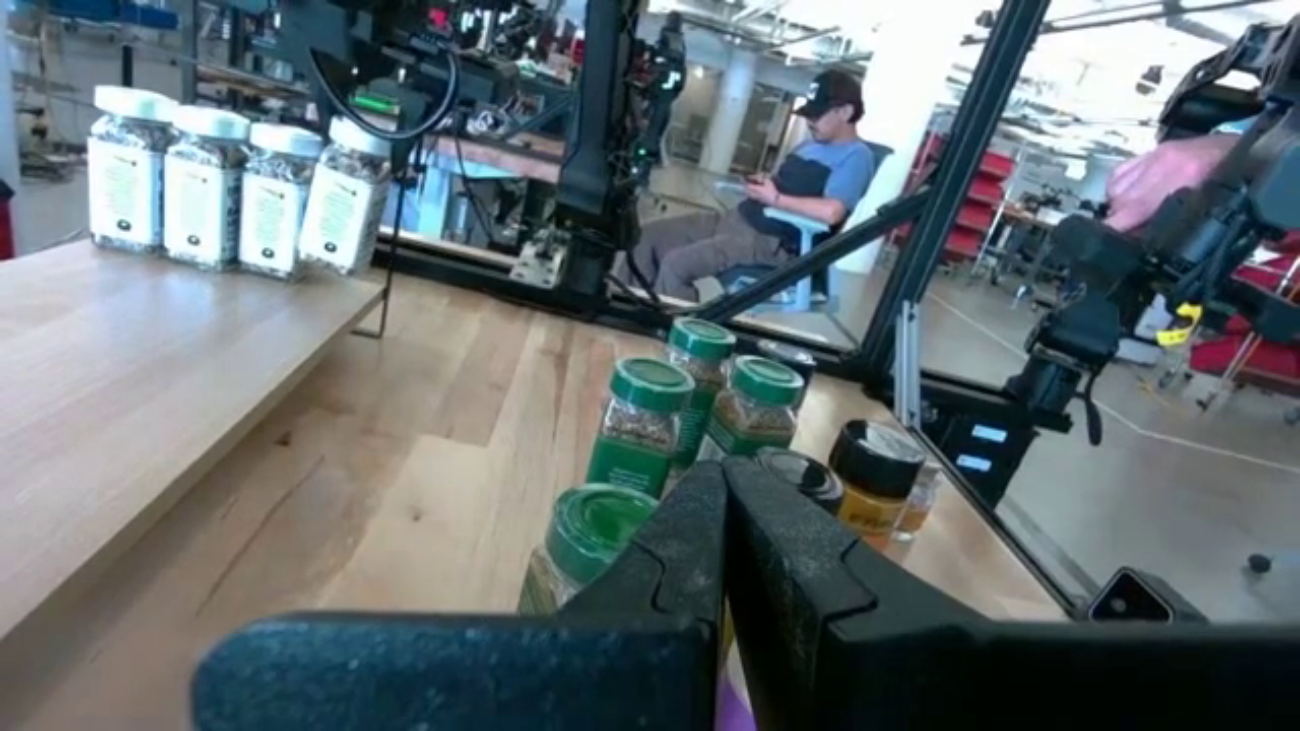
Physically, the white-lidded jar located at (206, 153) is about 4.4 in in length.
The white-lidded jar located at (206, 153) lies at a distance from the dark-lidded jar located at (653, 386) of about 14.3 in.
Of the two, the white-lidded jar located at (206, 153) and the dark-lidded jar located at (653, 386), the one nearest the camera is the dark-lidded jar.
